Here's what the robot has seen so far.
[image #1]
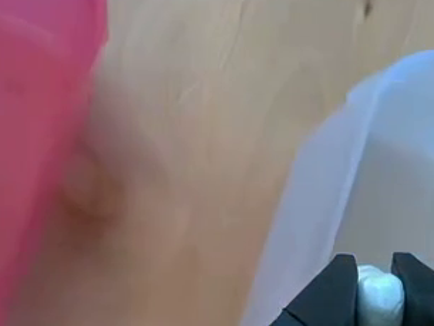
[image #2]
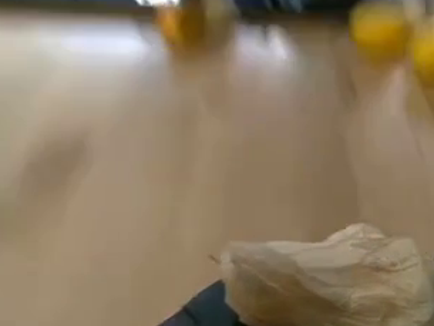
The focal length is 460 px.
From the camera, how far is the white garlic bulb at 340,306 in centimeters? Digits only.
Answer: 7.9
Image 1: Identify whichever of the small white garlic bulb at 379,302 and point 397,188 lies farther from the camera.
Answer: point 397,188
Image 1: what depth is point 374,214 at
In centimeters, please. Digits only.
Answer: 16.8
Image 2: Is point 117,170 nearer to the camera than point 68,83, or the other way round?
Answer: point 117,170
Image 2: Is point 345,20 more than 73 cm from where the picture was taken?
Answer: No
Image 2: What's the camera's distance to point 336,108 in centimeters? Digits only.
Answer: 45.9
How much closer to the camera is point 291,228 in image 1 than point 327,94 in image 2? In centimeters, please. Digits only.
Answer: 31.6
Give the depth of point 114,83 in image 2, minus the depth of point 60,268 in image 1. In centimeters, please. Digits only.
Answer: 35.4
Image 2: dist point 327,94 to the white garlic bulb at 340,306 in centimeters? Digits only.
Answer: 41.8
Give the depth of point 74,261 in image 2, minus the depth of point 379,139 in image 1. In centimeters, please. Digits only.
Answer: 18.2
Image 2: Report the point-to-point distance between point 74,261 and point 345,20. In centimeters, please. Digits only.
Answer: 43.4
